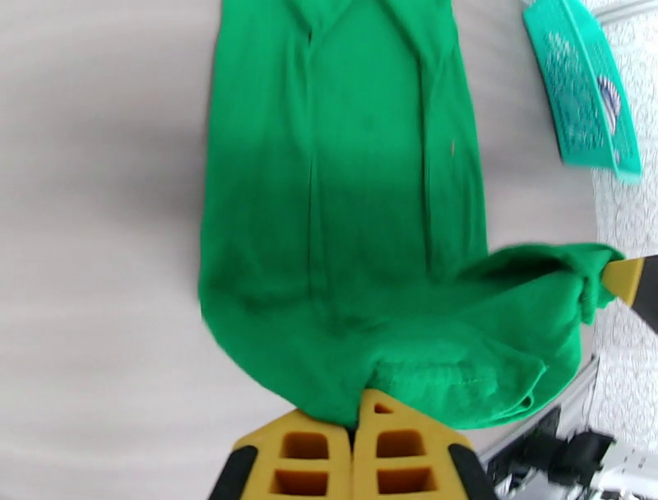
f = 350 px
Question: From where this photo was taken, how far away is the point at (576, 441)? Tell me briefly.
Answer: Seen from the camera, the point at (576, 441) lies at a depth of 32.2 centimetres.

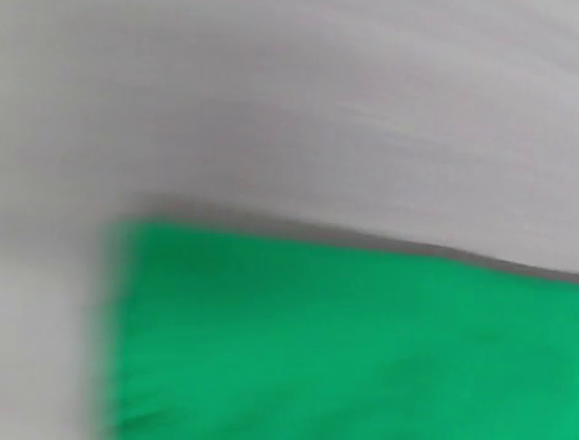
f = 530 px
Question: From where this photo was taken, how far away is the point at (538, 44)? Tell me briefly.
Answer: Seen from the camera, the point at (538, 44) lies at a depth of 20.9 centimetres.

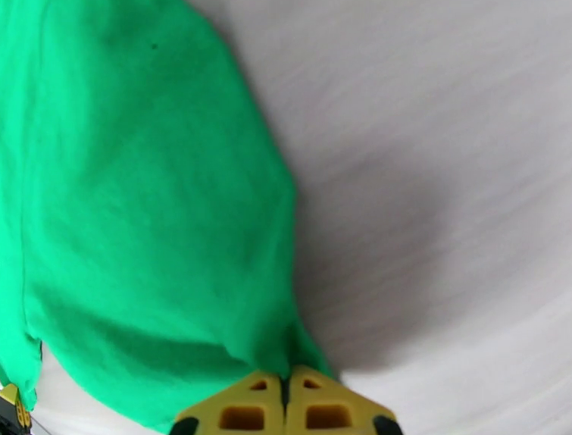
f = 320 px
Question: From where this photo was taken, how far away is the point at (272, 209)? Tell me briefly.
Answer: Seen from the camera, the point at (272, 209) lies at a depth of 7.4 centimetres.

